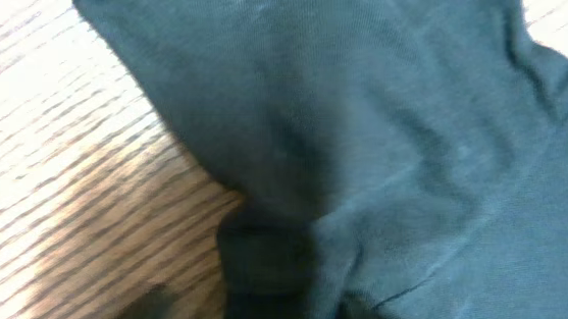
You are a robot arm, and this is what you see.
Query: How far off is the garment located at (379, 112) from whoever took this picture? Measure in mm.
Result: 97
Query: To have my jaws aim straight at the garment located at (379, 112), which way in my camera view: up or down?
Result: up
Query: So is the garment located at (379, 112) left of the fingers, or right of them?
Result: right
